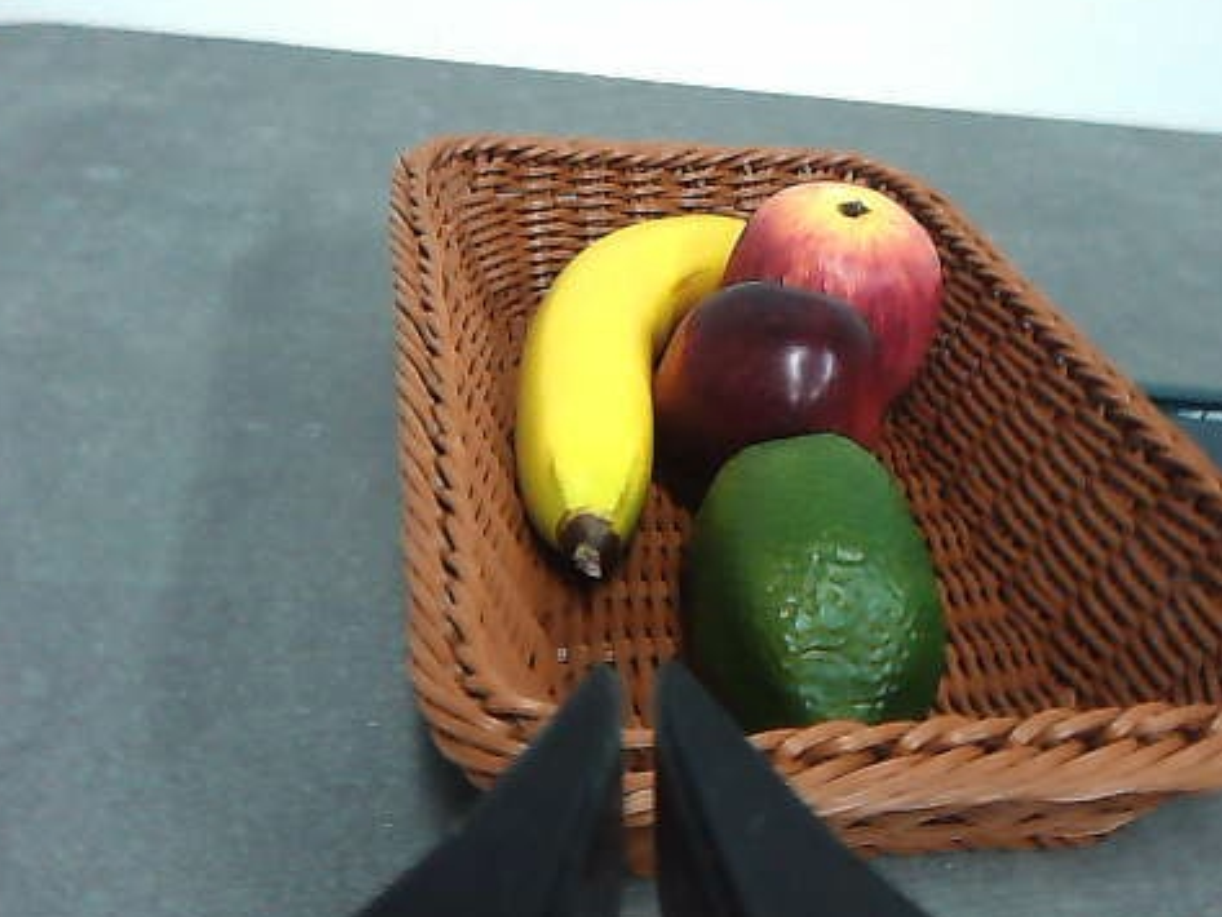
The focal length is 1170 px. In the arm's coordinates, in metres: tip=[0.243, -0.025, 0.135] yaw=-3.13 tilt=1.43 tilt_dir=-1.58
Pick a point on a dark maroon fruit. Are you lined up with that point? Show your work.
Dark maroon fruit: pixel (768, 368)
Going straight down, the gripper lands: below the picture
Error right in the picture ≈ 0.041 m
Error up in the picture ≈ 0.188 m
Picture right, in the arm's axes = (cos(yaw), sin(yaw)) = (cos(-3.13), sin(-3.13)) = (-1.000, -0.012)
Picture up, in the arm's axes = (-sin(yaw), cos(yaw)) = (0.012, -1.000)
Move = error right × picture right + error up × picture up = 0.041 × (-1.000, -0.012) + 0.188 × (0.012, -1.000) = (-0.039, -0.188) m
Goal = tip + move = (0.243, -0.025) + (-0.039, -0.188) = (0.204, -0.213) m
Length of the move = √((-0.039)² + (-0.188)²) = 0.192 m
Lined up (within 0.02 m)? 0.192 ≥ 0.02, so no
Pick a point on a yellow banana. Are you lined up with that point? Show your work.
Yellow banana: pixel (598, 378)
Going straight down, the gripper lands: below the picture
Error right in the picture ≈ -0.004 m
Error up in the picture ≈ 0.195 m
Picture right, in the arm's axes = (cos(yaw), sin(yaw)) = (cos(-3.13), sin(-3.13)) = (-1.000, -0.012)
Picture up, in the arm's axes = (-sin(yaw), cos(yaw)) = (0.012, -1.000)
Move = error right × picture right + error up × picture up = -0.004 × (-1.000, -0.012) + 0.195 × (0.012, -1.000) = (0.006, -0.195) m
Goal = tip + move = (0.243, -0.025) + (0.006, -0.195) = (0.249, -0.220) m
Length of the move = √(0.006² + (-0.195)²) = 0.195 m
Lined up (within 0.02 m)? 0.195 ≥ 0.02, so no
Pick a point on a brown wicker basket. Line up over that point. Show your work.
Brown wicker basket: pixel (1086, 546)
Going straight down, the gripper lands: below the picture
Error right in the picture ≈ 0.128 m
Error up in the picture ≈ 0.163 m
Picture right, in the arm's axes = (cos(yaw), sin(yaw)) = (cos(-3.13), sin(-3.13)) = (-1.000, -0.012)
Picture up, in the arm's axes = (-sin(yaw), cos(yaw)) = (0.012, -1.000)
Move = error right × picture right + error up × picture up = 0.128 × (-1.000, -0.012) + 0.163 × (0.012, -1.000) = (-0.126, -0.165) m
Goal = tip + move = (0.243, -0.025) + (-0.126, -0.165) = (0.117, -0.190) m
Length of the move = √((-0.126)² + (-0.165)²) = 0.208 m
Already lined up (within 0.02 m)? 0.208 ≥ 0.02, so no
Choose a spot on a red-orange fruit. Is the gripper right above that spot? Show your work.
Red-orange fruit: pixel (840, 262)
Going straight down, the gripper lands: below the picture
Error right in the picture ≈ 0.066 m
Error up in the picture ≈ 0.238 m
Picture right, in the arm's axes = (cos(yaw), sin(yaw)) = (cos(-3.13), sin(-3.13)) = (-1.000, -0.012)
Picture up, in the arm's axes = (-sin(yaw), cos(yaw)) = (0.012, -1.000)
Move = error right × picture right + error up × picture up = 0.066 × (-1.000, -0.012) + 0.238 × (0.012, -1.000) = (-0.063, -0.239) m
Goal = tip + move = (0.243, -0.025) + (-0.063, -0.239) = (0.180, -0.264) m
Length of the move = √((-0.063)² + (-0.239)²) = 0.247 m
Lined up (within 0.02 m)? 0.247 ≥ 0.02, so no
